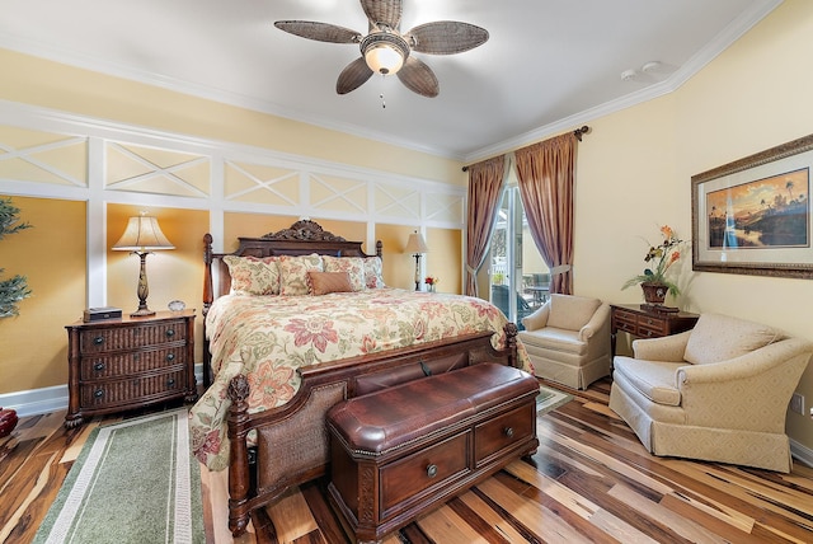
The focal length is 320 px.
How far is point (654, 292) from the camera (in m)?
2.98
